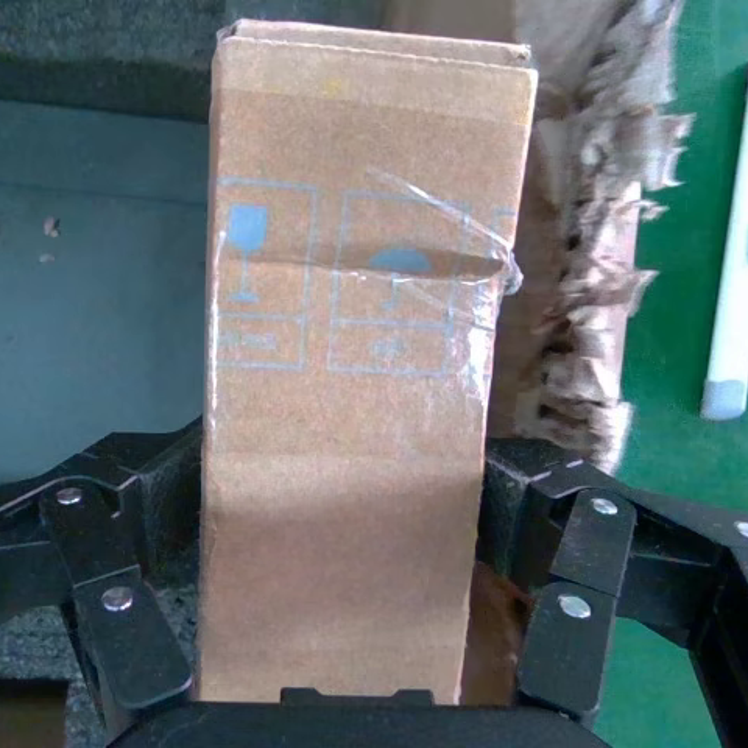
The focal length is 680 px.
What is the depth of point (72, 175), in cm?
32.7
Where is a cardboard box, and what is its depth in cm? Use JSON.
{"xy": [368, 120], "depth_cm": 11.0}
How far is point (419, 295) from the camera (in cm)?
11.7
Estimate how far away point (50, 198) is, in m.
0.330
